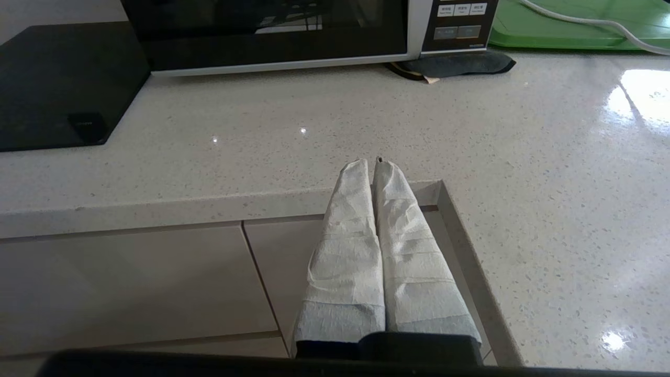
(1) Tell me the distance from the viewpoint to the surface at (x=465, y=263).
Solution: 30.2 cm
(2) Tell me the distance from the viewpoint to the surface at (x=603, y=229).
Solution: 30.5 cm
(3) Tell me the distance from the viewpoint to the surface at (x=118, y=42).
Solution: 61.6 cm
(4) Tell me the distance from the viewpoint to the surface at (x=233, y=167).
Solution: 37.1 cm
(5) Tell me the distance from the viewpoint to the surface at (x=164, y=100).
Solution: 48.2 cm
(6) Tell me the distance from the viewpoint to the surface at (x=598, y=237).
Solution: 29.9 cm
